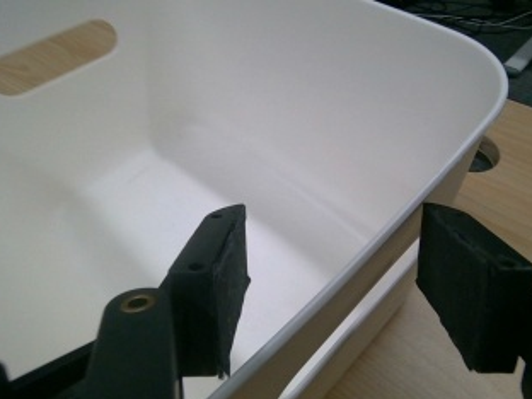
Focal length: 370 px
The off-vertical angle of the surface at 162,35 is 22°.
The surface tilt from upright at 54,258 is 83°.
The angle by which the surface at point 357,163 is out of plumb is 16°.
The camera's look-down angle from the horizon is 50°.
